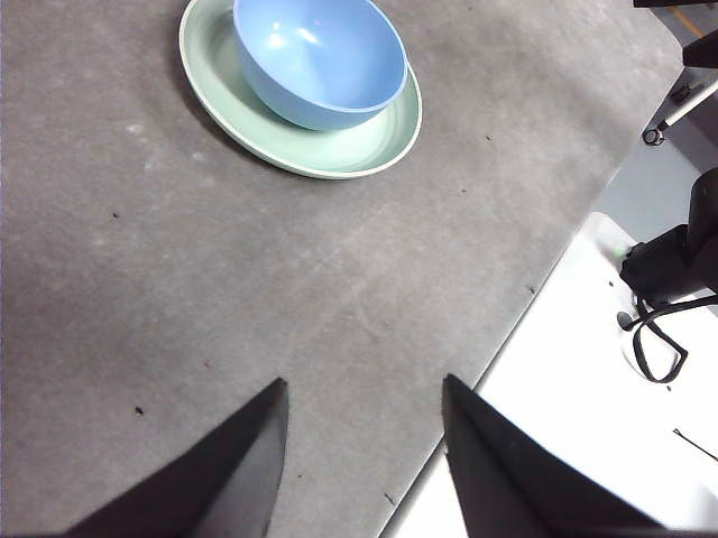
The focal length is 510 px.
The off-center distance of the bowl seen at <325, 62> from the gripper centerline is 3.7 cm to the left.
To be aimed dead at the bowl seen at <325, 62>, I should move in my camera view up.
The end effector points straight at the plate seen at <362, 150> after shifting 0.5 cm to the left and 1.5 cm up.
